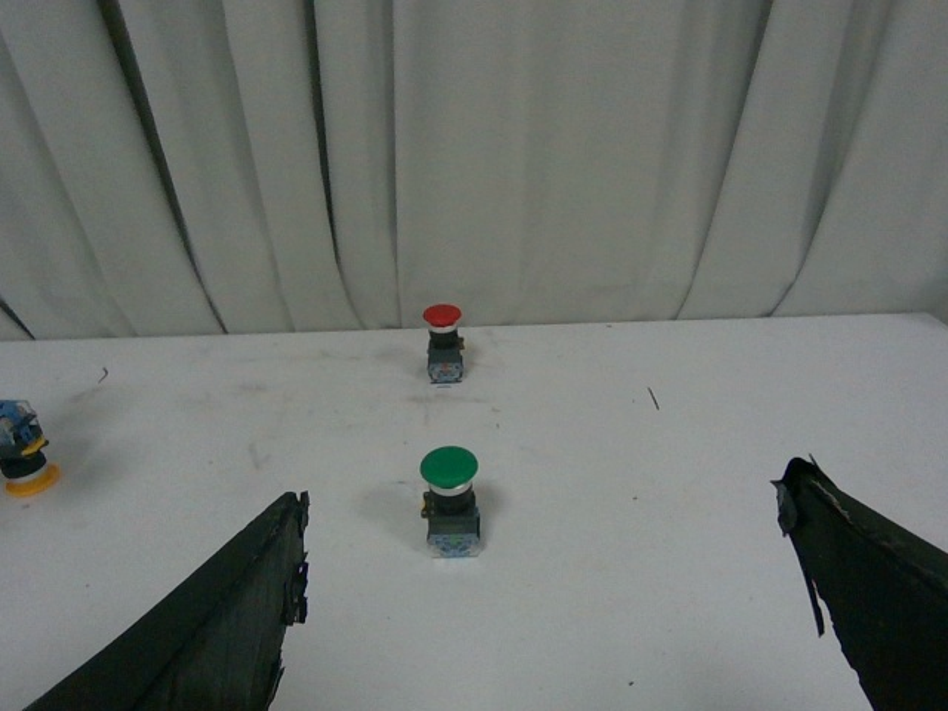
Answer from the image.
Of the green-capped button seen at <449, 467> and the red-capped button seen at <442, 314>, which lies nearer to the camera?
the green-capped button
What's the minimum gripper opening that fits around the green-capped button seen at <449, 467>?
37mm
